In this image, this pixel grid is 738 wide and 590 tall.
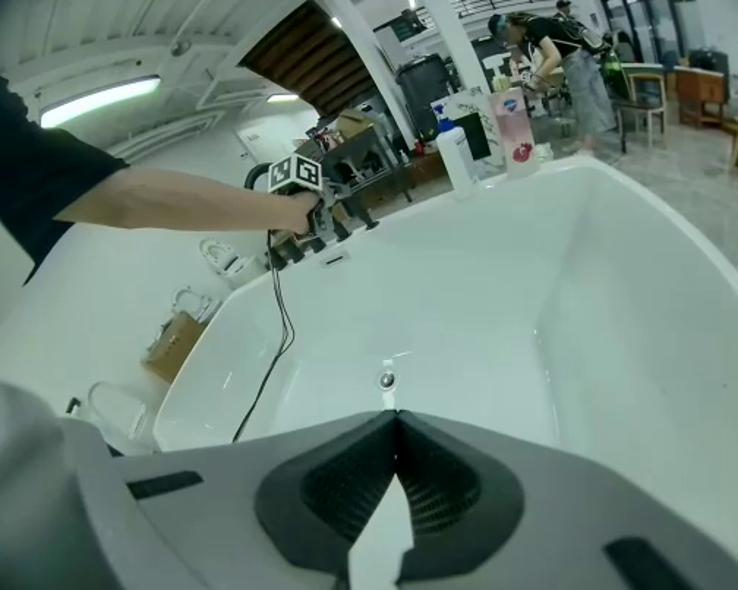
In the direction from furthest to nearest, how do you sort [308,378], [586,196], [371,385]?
1. [308,378]
2. [371,385]
3. [586,196]

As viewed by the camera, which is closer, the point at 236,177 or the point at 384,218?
the point at 384,218

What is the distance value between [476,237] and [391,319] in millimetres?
385

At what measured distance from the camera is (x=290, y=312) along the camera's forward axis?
0.890 meters

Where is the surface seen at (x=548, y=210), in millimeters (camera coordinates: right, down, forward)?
(402, -202, 391)

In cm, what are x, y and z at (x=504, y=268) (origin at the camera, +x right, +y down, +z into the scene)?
(35.4, -7.3, 51.3)

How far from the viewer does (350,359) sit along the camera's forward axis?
35.34 inches

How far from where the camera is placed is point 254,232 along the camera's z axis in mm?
3449

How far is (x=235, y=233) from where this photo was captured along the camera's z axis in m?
3.140

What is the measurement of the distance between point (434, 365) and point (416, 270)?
33.7cm

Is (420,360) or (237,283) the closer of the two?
(420,360)

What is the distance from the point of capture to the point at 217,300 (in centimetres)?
229.7

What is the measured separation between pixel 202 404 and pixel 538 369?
3.975ft

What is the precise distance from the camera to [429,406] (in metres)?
0.623

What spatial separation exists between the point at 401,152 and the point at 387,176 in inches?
17.21

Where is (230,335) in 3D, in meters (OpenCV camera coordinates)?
(-0.647, 0.183, 0.947)

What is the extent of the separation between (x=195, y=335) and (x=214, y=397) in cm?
134.1

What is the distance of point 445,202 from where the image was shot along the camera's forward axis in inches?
18.94

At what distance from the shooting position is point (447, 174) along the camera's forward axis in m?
2.281

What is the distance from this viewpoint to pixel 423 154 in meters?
2.259

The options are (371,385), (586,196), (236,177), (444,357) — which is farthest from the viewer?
(236,177)

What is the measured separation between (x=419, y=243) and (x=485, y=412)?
509mm

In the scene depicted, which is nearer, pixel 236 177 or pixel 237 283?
pixel 237 283
